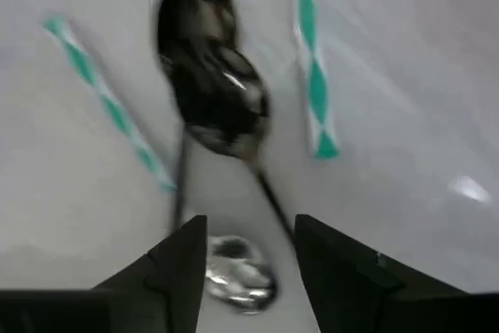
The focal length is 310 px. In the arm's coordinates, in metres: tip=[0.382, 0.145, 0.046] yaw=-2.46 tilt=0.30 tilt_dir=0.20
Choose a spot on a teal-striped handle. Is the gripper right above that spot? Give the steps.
Teal-striped handle: at (57, 25)
Spot straight below the gripper: (265, 193)
Error right in the image ≈ -0.107 m
Error up in the image ≈ 0.081 m
Image right, in the arm's axes = (cos(yaw), sin(yaw)) = (cos(-2.46), sin(-2.46)) = (-0.777, -0.630)
Image up, in the arm's axes = (-sin(yaw), cos(yaw)) = (0.630, -0.777)
Move = error right × image right + error up × image up = -0.107 × (-0.777, -0.630) + 0.081 × (0.630, -0.777) = (0.134, 0.004) m
Target = tip + move = (0.382, 0.145) + (0.134, 0.004) = (0.516, 0.149) m
Distance to move = √(0.134² + 0.004²) = 0.134 m
Lined up (within 0.02 m)? 0.134 ≥ 0.02, so no
